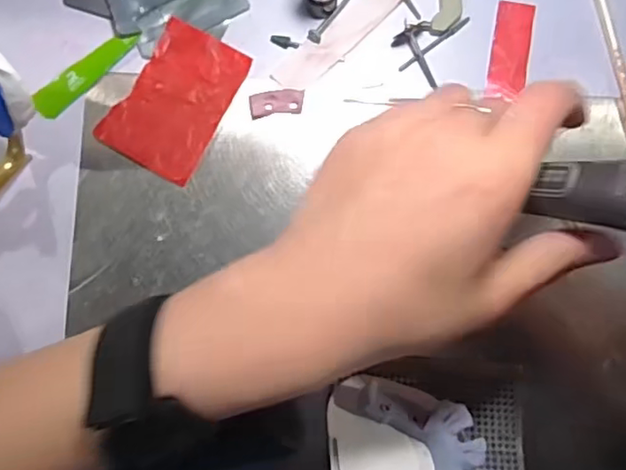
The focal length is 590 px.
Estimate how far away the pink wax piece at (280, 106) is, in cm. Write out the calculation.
Edge pixels: (248, 105), (304, 98)
True span ~ 3.1 cm
Span in pixels = sqrt((304 - 248)**2 + (105 - 98)**2) = 56 px
Distance from the camera = focal length * true span / span in pixels = 590 * 3.1 / 56 = 32.7 cm
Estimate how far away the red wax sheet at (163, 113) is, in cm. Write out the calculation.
Edge pixels: (208, 34), (137, 164)
True span ~ 8.4 cm
Span in pixels = sqrt((208 - 137)**2 + (164 - 34)**2) = 148 px
Distance from the camera = focal length * true span / span in pixels = 590 * 8.4 / 148 = 33.5 cm
